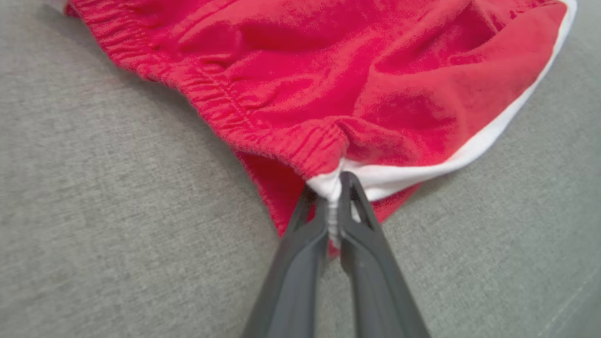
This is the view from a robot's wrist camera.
Q1. the depth at the spot at pixel 417,89?
A1. That's 12.5 cm.

Q2. Say the depth of the garment at pixel 315,26.
A2. 13.8 cm, roughly.

Q3. Check: the spot at pixel 32,147 nearer than 20 cm to camera?
A3. Yes.

Q4. Camera-wise, the spot at pixel 72,314 or the spot at pixel 452,41, which is closer?
A4. Pretty sure it's the spot at pixel 72,314.

Q5. how far the garment at pixel 315,26 from the spot at pixel 209,201
A5. Somewhere around 8.5 cm.

Q6. How far is the spot at pixel 418,248 from where the picture was taken?
A6. Approximately 12.6 cm.

